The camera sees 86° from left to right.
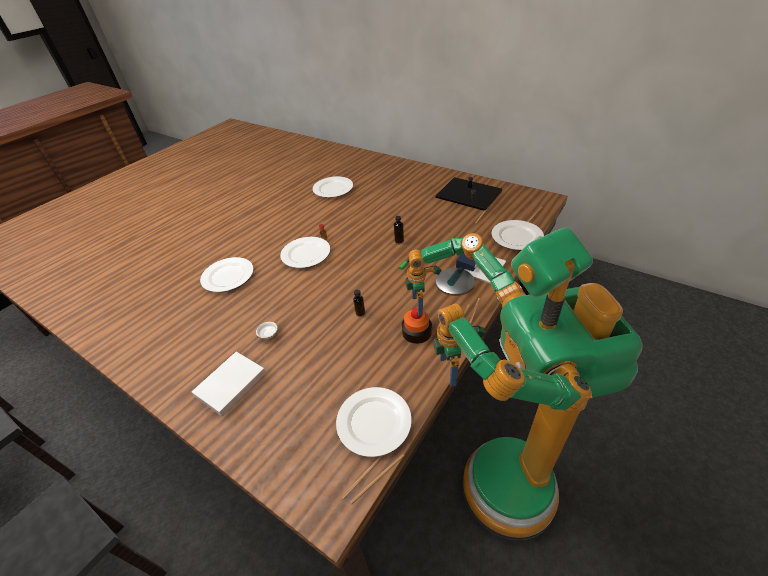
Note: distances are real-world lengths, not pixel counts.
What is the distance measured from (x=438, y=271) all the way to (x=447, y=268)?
0.49m

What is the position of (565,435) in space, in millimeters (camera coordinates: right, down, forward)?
(651, 529, 1478)

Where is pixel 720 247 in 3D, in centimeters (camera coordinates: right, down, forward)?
(211.9, -25.5, 259.5)

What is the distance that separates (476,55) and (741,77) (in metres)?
1.43

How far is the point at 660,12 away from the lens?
2099 millimetres

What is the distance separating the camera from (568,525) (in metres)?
1.83

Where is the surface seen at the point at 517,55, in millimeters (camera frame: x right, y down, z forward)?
(837, -1458, 2585)

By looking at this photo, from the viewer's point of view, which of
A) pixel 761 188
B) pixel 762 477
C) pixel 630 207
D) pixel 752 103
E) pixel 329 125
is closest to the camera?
pixel 762 477

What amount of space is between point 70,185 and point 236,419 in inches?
116.83

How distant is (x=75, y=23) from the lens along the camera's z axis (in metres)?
4.33

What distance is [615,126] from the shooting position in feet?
8.26

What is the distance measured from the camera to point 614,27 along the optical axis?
2.24m

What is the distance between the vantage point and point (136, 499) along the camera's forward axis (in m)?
2.04

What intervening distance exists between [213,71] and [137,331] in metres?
3.50

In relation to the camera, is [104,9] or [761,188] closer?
[761,188]

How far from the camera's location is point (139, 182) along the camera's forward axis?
2.90 m

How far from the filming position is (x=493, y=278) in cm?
131.8

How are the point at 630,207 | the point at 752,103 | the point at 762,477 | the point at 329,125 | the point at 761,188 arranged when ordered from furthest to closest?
the point at 329,125 → the point at 630,207 → the point at 761,188 → the point at 752,103 → the point at 762,477

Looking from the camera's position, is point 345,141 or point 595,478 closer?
point 595,478

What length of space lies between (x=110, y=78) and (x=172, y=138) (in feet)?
2.95

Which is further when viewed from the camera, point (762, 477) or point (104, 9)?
point (104, 9)

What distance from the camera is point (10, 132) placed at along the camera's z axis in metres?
2.83

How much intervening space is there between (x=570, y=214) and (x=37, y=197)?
4.00 m
